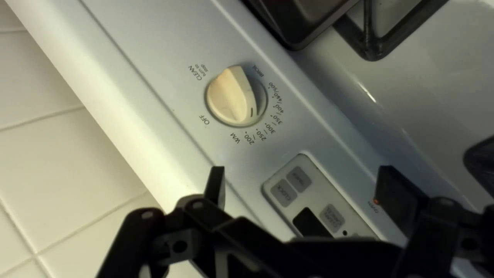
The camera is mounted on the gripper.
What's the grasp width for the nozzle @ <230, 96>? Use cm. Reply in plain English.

Probably around 5.1 cm.

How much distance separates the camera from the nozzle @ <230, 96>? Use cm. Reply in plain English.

It's 22.7 cm away.

